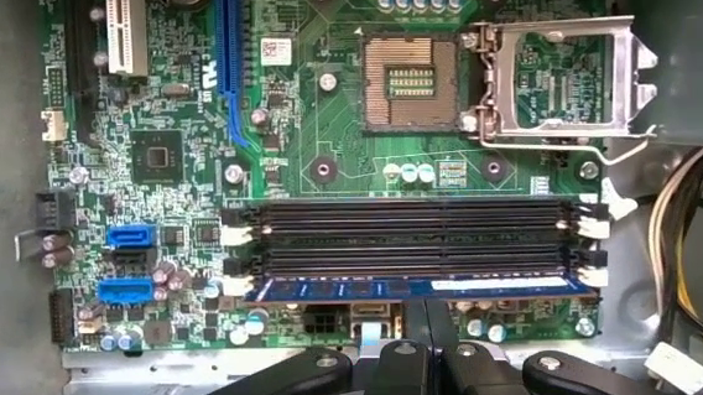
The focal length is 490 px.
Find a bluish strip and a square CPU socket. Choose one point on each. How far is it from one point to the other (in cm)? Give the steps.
Bluish strip: at (366, 287), depth ≈ 19.8 cm
Square CPU socket: at (414, 83), depth ≈ 21.1 cm
Gap across the image ≈ 8.7 cm
Depth gap = 21.1 − 19.8 = 1.3 cm
Distance = √(gap across the image² + depth gap²) = √(8.7² + 1.3²) = 8.8 cm
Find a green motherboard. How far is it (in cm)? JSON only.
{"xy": [329, 125], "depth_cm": 21.2}
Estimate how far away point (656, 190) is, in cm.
22.7
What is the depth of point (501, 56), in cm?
20.6
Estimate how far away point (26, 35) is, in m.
0.200
